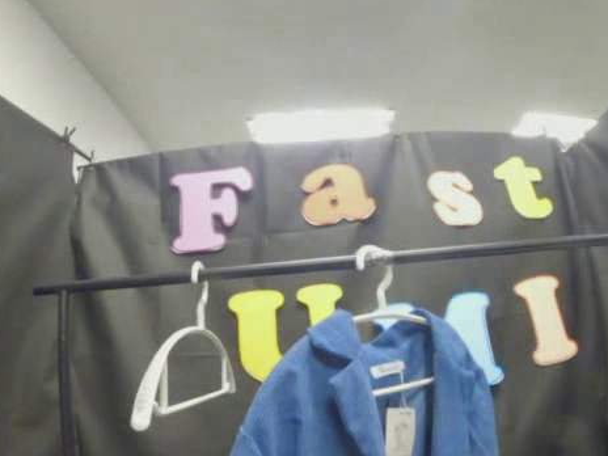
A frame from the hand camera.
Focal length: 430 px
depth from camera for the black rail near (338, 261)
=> approximately 55.5 centimeters
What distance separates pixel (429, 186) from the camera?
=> approximately 134.5 centimeters
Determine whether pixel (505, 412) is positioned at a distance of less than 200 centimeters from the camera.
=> yes
